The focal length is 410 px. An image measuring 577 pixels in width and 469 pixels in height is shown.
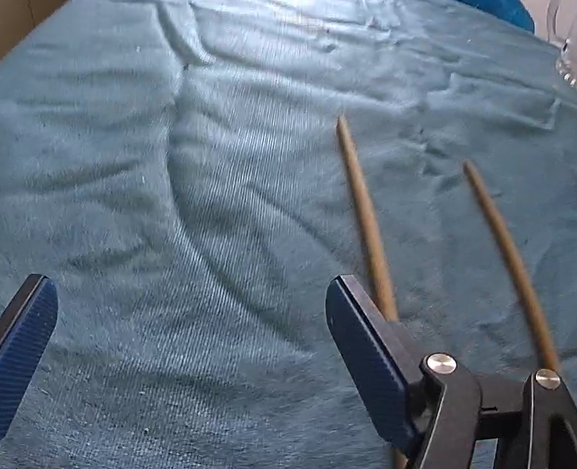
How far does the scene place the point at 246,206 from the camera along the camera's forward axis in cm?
19.7

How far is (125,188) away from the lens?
0.18 m

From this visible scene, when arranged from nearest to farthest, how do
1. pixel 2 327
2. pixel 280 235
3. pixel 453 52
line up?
pixel 2 327
pixel 280 235
pixel 453 52

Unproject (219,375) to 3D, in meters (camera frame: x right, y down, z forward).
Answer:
(-0.024, 0.054, 0.147)

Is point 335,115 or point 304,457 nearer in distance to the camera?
point 304,457

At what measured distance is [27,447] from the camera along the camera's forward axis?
0.11m

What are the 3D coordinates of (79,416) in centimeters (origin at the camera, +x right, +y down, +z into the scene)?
(-6.9, 6.9, 12.3)

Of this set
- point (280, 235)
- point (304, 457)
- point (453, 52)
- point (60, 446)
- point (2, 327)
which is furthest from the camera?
point (453, 52)

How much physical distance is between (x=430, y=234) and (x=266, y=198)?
9.3 centimetres

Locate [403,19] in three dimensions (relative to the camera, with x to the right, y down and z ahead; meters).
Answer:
(0.138, -0.224, 0.392)

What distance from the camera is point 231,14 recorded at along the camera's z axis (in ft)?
1.04

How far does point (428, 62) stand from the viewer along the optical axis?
34.1 centimetres

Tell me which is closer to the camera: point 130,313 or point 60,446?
point 60,446

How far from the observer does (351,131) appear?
0.820 ft

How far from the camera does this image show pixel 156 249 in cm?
17.1

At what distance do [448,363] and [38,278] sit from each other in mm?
106

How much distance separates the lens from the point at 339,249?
0.20 m

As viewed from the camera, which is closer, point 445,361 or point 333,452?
point 445,361

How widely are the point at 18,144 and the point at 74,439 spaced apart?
0.16 meters

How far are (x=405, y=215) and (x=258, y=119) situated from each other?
0.10 metres

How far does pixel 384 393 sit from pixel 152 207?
0.455 ft

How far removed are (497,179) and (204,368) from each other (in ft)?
0.74

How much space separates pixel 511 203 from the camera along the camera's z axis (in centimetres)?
24.9
